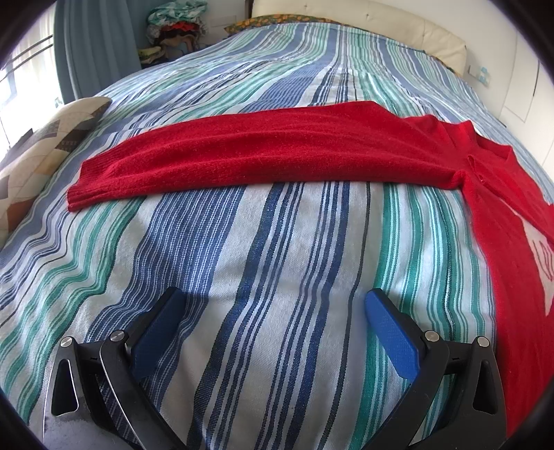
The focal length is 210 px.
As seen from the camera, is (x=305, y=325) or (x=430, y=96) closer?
(x=305, y=325)

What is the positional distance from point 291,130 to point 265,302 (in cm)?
12.1

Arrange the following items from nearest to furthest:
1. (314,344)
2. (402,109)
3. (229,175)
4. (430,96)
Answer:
(314,344), (229,175), (402,109), (430,96)

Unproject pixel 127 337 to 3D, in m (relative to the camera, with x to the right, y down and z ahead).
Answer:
(-0.054, 0.041, 0.056)

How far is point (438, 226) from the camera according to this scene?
0.109 m

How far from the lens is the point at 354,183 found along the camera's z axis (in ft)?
0.427

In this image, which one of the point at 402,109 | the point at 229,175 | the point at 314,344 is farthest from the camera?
the point at 402,109

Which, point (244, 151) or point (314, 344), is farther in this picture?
point (244, 151)

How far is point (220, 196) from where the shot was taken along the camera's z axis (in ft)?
0.405

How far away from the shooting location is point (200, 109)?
0.691ft

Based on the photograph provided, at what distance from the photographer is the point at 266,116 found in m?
0.173

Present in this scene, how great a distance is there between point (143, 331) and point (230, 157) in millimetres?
118

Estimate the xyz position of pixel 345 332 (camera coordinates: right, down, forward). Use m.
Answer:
(0.032, 0.048, 0.083)

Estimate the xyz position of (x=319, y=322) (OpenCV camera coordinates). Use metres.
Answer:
(0.020, 0.042, 0.085)

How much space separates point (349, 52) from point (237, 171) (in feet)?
4.009

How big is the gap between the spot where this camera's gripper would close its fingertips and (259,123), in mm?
125

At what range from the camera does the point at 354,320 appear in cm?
8.6

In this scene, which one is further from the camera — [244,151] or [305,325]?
[244,151]

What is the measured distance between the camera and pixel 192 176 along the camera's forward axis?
0.127 m

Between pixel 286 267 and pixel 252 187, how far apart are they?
0.178 ft

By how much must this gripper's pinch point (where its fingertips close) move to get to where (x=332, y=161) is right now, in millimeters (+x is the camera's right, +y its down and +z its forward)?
(38, -77, 0)

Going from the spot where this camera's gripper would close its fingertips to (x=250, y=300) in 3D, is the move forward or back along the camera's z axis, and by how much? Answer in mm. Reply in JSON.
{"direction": "back", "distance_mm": 40}

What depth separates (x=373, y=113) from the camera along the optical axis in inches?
6.95

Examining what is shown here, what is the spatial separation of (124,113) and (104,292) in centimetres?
32.7

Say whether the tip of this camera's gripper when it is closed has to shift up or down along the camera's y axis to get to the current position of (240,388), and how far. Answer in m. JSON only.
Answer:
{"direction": "down", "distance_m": 0.032}

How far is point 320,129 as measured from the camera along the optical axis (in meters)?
0.155

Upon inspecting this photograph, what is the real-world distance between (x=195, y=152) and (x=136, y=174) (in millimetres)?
50
